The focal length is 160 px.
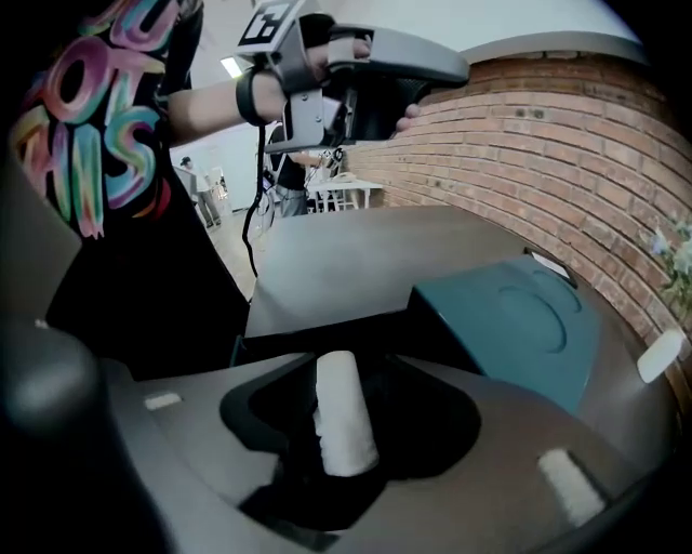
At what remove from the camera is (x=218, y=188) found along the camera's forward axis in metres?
3.368

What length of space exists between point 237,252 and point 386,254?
2532 millimetres

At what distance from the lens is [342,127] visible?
0.408 feet

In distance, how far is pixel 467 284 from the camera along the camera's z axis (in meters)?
0.124

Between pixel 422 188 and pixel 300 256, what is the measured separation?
88.7cm

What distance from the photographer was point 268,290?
23.9 cm

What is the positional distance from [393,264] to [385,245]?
7.7 centimetres

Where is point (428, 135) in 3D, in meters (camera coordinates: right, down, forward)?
(0.438, -0.746, 0.670)

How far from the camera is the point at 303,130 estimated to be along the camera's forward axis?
0.109m

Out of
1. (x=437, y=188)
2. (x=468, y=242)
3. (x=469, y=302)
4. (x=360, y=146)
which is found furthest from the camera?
(x=360, y=146)

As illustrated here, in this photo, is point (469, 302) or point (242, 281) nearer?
point (469, 302)

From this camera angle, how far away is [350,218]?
19.64 inches

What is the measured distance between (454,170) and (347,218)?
0.593 metres

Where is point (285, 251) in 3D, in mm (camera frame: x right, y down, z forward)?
(-134, -48, 339)

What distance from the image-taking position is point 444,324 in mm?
96

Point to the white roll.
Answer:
(344,427)

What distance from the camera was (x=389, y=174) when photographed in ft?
3.719
